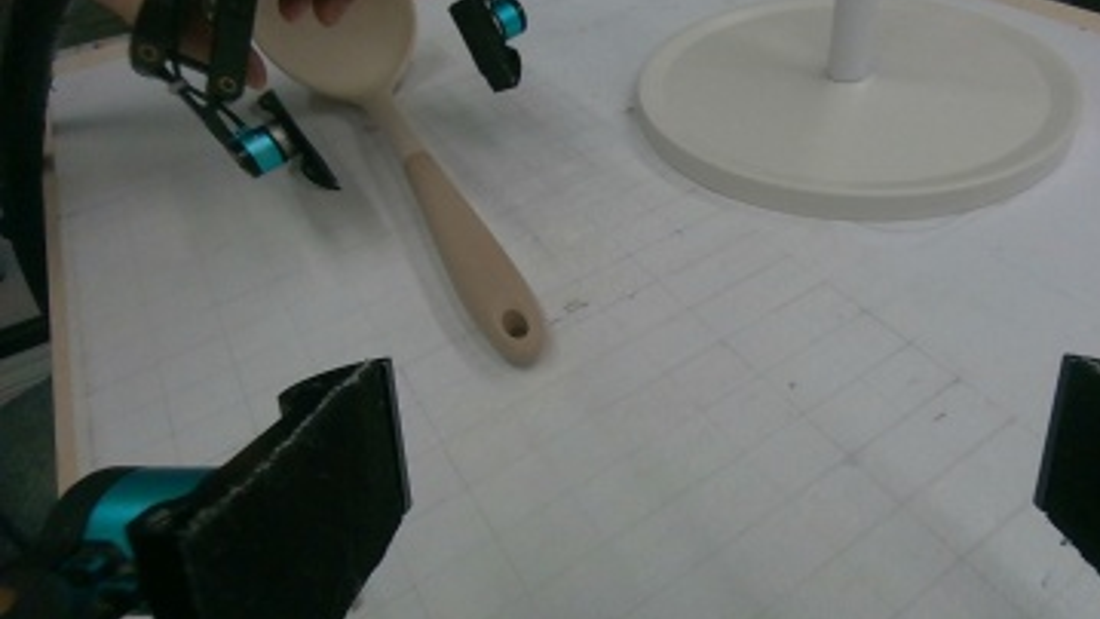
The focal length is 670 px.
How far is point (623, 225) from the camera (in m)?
0.273
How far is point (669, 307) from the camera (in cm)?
23.7
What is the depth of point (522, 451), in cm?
19.9
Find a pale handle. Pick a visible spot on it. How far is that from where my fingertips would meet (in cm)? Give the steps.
Where the fingertips would meet: pixel (701, 393), depth ≈ 11.2 cm
Pale handle: pixel (497, 301), depth ≈ 22.5 cm
Ahead = object depth - fingertip depth = 22.5 - 11.2 = 11.3 cm
Right of the fingertips ≈ -6.0 cm
Down from the fingertips ≈ -2.4 cm
Distance = √(ahead² + right² + down²) = √(11.3² + (-6.0)² + (-2.4)²) = 13.0 cm
